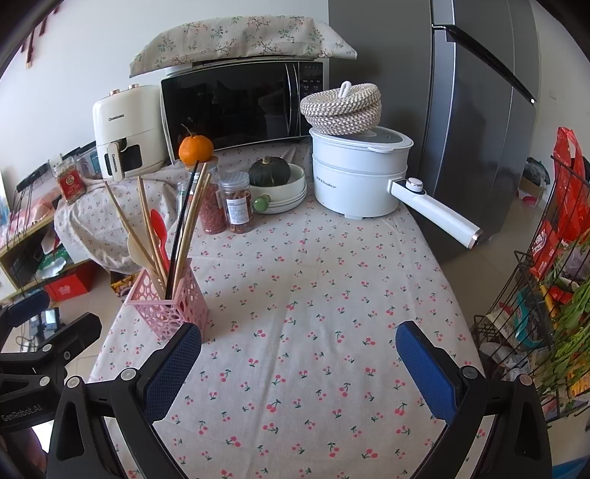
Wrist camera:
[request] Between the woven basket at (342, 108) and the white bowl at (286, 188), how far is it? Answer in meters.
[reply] 0.204 meters
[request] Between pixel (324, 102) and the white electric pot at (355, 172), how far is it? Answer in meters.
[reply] 0.148 meters
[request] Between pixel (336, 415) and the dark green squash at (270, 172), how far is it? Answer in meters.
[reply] 0.465 meters
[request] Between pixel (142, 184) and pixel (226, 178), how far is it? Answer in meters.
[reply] 0.192 meters
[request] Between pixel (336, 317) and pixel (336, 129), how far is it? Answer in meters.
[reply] 0.338 meters
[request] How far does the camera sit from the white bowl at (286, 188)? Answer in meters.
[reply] 0.487 meters
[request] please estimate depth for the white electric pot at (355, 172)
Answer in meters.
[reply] 0.433 meters
